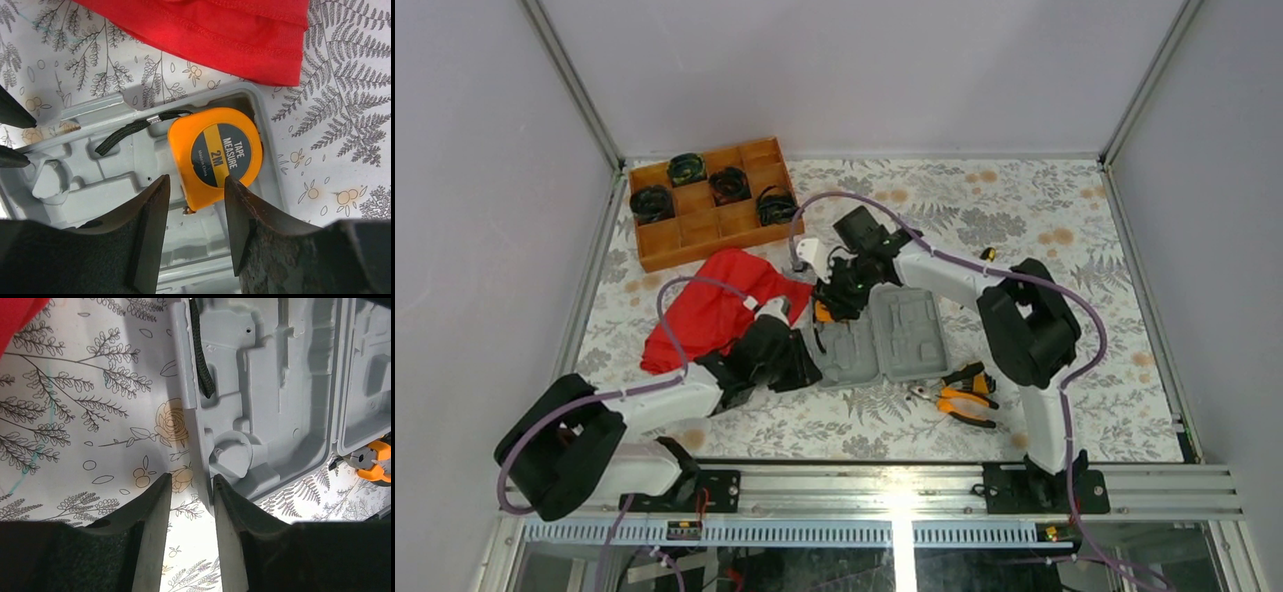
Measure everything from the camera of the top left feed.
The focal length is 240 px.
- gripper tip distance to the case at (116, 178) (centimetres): 6.6
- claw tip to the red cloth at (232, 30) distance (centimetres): 10.0
